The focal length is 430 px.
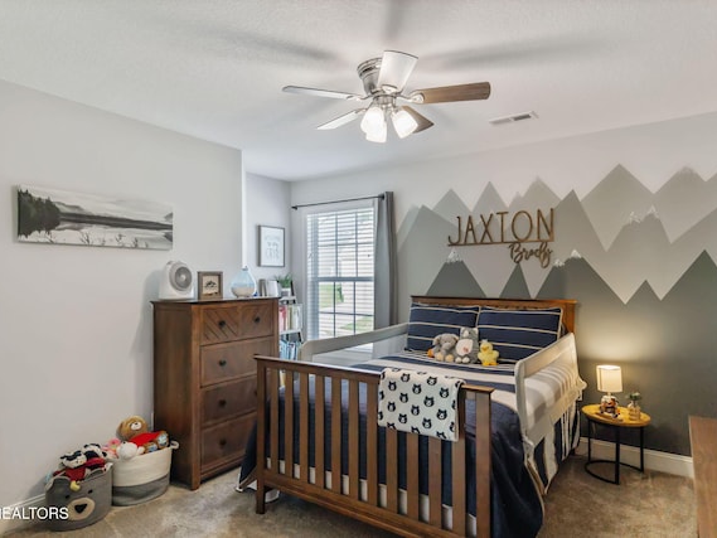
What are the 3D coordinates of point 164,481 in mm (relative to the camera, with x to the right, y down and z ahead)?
(-1167, 1280, 2582)

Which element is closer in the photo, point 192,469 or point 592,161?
point 192,469

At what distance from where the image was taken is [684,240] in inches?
111

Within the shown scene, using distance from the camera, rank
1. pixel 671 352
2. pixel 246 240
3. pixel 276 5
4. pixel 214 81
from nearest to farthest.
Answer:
pixel 276 5, pixel 214 81, pixel 671 352, pixel 246 240

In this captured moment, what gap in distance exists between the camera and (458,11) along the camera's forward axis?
1678 millimetres

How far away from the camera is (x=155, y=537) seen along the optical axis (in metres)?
2.14

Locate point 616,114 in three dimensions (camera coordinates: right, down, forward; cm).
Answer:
(166, -100, 276)

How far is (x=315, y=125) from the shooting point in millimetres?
2978

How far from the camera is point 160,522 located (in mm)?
2276

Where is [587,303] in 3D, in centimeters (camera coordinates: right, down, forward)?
(168, 25, 315)

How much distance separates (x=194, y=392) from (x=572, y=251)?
2811 millimetres

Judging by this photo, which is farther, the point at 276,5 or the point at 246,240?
the point at 246,240

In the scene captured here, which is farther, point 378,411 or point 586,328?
point 586,328

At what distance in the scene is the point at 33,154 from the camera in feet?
7.78

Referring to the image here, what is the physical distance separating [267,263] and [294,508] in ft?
8.24

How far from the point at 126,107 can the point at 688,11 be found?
2.89m

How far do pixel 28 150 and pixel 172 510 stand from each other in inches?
84.2

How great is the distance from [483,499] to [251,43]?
2133mm

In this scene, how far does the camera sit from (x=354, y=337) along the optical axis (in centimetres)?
314

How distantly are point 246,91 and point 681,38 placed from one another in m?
2.10

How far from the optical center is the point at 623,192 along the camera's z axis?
301cm

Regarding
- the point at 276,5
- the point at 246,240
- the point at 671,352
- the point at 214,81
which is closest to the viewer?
the point at 276,5

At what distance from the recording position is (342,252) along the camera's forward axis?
443cm
